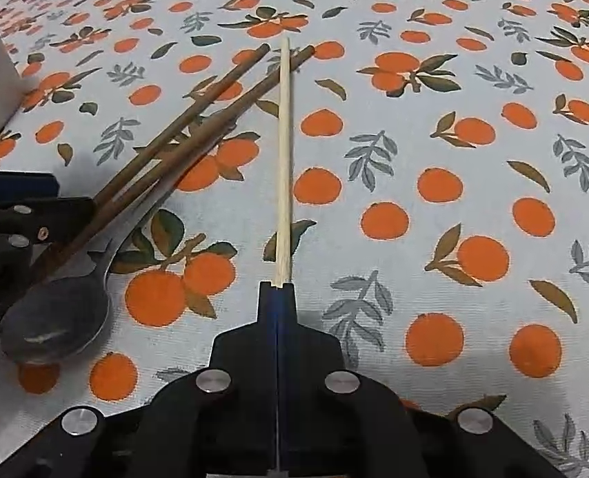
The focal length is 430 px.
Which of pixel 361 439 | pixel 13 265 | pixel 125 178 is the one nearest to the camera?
pixel 361 439

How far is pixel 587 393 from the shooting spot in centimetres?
11.8

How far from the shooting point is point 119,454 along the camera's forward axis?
6.9 cm

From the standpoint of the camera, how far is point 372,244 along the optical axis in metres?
0.165

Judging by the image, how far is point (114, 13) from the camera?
335mm

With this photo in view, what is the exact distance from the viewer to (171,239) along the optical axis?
17.5 cm

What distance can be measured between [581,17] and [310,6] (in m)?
0.247

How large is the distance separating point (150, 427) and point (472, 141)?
18.7 cm

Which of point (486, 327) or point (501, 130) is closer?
point (486, 327)

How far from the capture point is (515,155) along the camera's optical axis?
18.6cm

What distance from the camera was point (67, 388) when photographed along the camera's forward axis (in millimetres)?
137

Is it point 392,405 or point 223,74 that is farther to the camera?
point 223,74

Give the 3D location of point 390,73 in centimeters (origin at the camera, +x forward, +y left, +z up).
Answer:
(23.1, -5.7, 9.6)

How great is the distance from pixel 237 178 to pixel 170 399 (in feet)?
0.427

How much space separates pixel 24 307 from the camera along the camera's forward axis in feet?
0.450

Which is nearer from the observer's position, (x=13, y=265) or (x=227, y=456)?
(x=227, y=456)

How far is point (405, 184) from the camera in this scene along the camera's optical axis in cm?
18.1

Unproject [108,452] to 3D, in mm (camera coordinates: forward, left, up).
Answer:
(67, 34, -41)

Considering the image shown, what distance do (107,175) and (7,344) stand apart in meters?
0.105

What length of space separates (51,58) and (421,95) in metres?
0.298

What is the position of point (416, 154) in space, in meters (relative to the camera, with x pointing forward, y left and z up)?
(0.192, -0.058, 0.039)

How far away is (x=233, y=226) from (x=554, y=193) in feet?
0.483

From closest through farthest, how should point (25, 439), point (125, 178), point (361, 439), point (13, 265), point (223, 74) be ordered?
point (361, 439), point (13, 265), point (25, 439), point (125, 178), point (223, 74)
